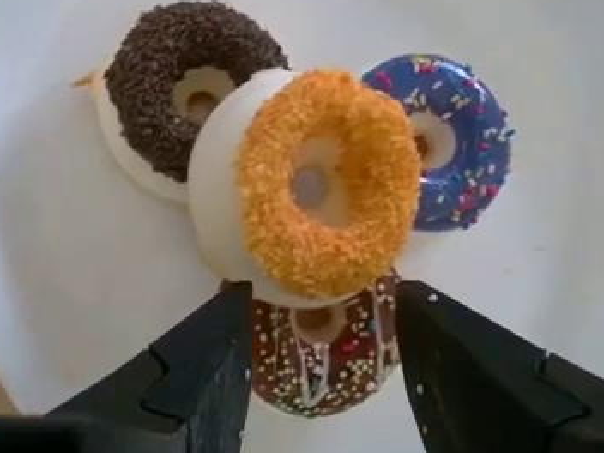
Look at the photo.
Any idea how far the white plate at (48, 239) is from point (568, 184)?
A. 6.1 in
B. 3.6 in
A
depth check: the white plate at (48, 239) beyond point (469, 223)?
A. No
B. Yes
A
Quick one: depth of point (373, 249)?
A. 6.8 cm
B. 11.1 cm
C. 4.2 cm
B
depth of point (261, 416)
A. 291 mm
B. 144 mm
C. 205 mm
B
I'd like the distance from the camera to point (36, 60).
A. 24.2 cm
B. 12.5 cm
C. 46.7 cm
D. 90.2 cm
B
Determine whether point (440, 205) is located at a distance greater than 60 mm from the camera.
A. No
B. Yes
B
